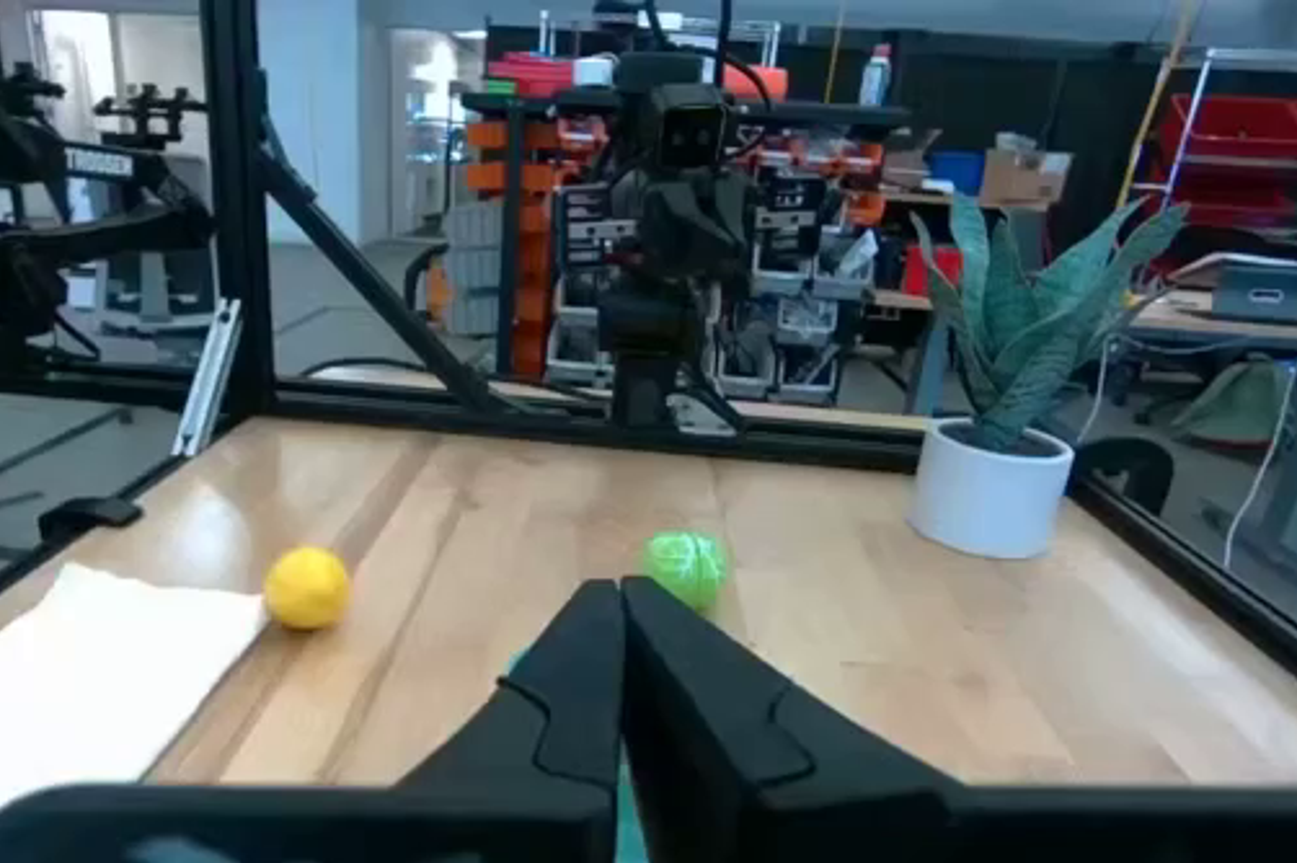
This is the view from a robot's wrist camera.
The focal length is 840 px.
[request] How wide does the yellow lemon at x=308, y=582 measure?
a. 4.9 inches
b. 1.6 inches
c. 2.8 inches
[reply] b
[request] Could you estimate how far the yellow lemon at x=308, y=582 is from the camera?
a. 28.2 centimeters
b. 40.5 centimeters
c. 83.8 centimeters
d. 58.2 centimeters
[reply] b
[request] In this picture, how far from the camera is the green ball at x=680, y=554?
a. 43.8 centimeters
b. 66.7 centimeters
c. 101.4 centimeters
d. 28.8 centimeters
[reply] a
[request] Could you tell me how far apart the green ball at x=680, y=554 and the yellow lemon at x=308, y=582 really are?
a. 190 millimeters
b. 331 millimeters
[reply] a
